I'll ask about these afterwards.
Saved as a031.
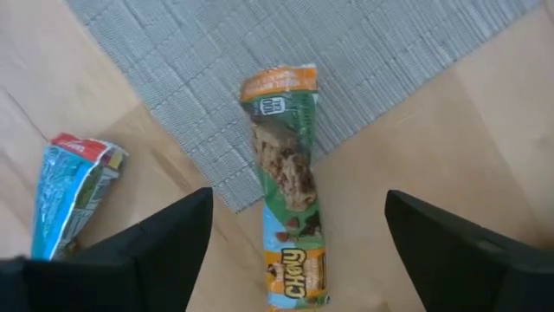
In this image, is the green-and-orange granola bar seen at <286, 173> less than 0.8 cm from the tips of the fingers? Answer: nope
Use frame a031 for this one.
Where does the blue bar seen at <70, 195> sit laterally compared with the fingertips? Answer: 11.0 cm left.
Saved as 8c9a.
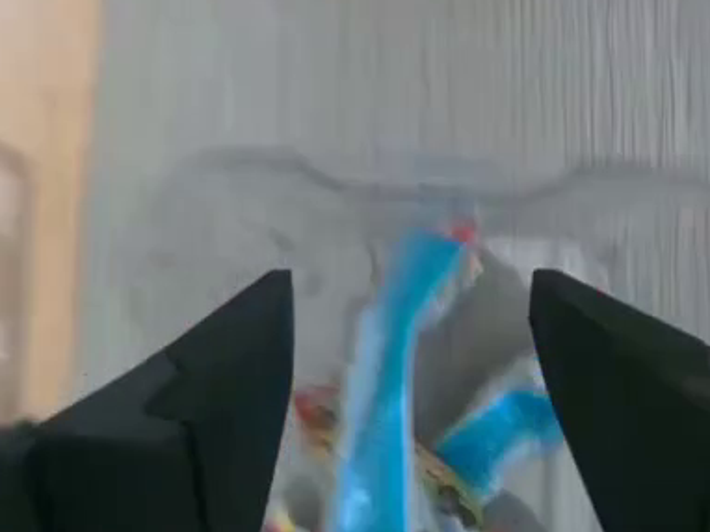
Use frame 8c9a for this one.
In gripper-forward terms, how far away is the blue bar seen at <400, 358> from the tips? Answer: The blue bar seen at <400, 358>: 8.2 cm.
